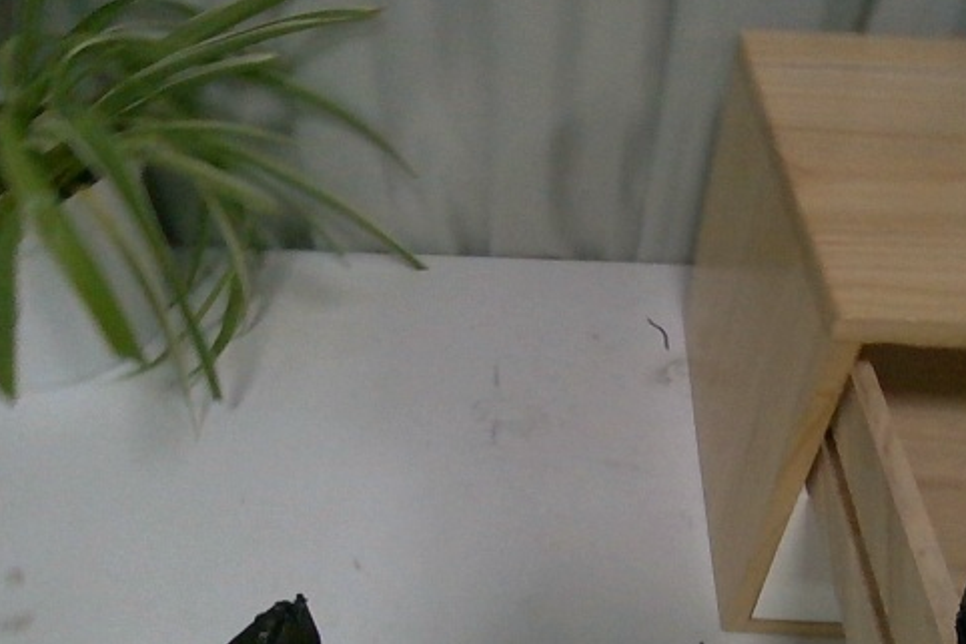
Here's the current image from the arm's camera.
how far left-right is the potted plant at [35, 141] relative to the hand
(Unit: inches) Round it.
From here, 10 in left.
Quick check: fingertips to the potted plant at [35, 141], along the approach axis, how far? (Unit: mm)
Something like 341 mm.
